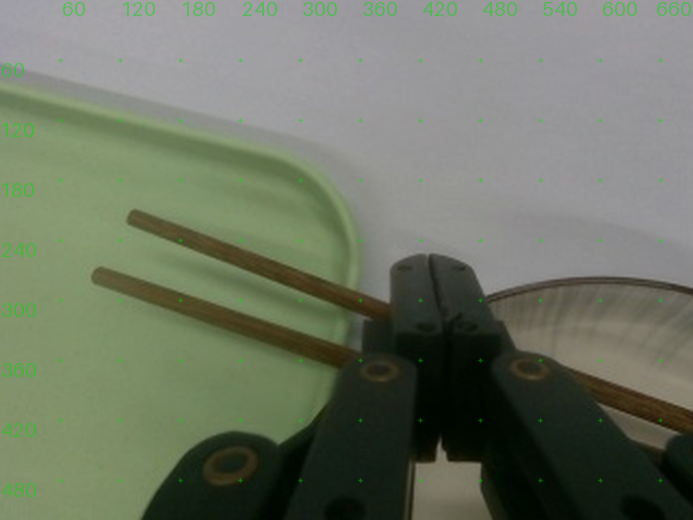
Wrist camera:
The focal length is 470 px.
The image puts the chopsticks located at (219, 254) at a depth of 142 mm.
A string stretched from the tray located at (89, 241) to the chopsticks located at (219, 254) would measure 43 mm.
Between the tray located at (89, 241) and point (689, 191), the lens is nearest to point (689, 191).
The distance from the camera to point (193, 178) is 148 mm.
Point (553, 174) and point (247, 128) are 90 mm apart.
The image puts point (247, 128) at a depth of 144 mm.
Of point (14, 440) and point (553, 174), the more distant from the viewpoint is point (14, 440).
